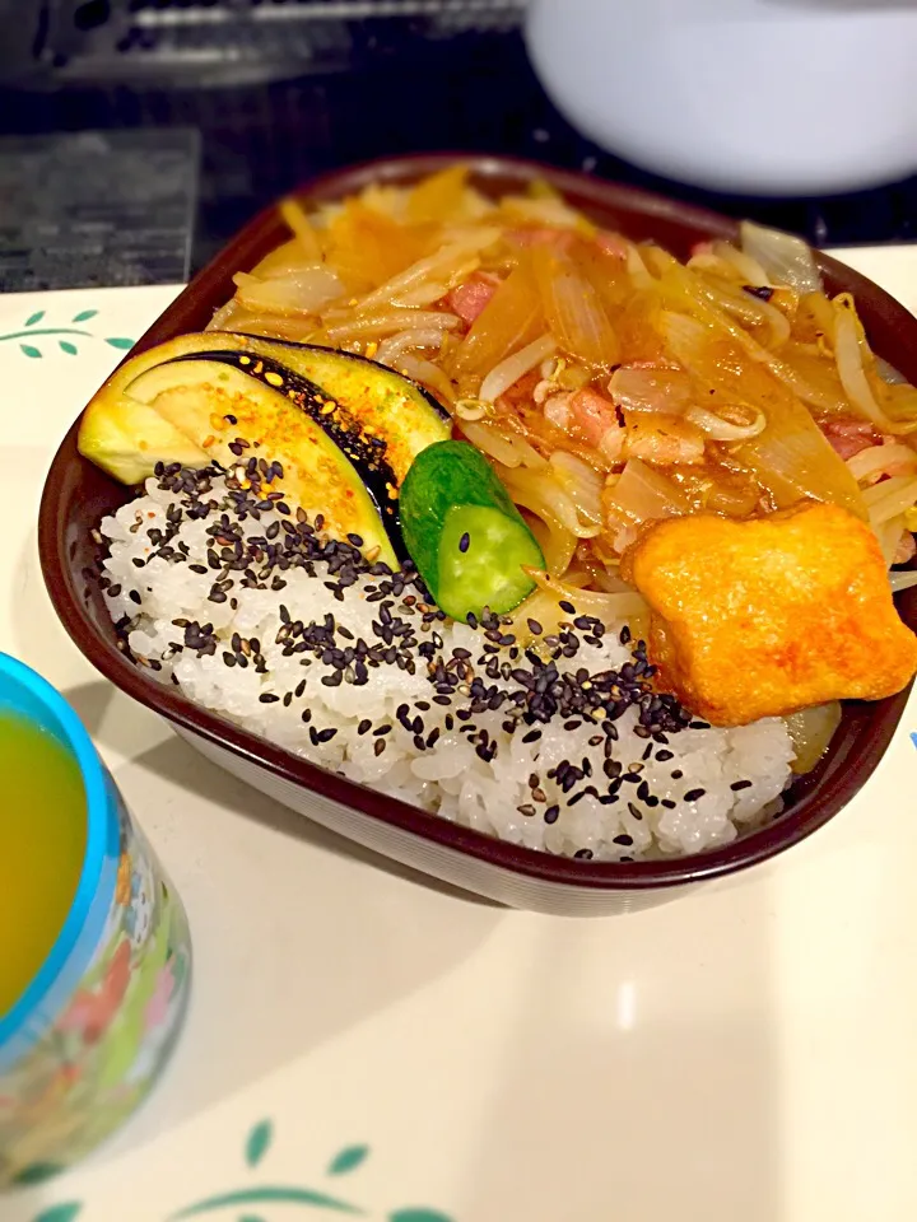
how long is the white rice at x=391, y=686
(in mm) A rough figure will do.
130 millimeters
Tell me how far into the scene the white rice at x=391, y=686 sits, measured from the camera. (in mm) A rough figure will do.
303 millimeters
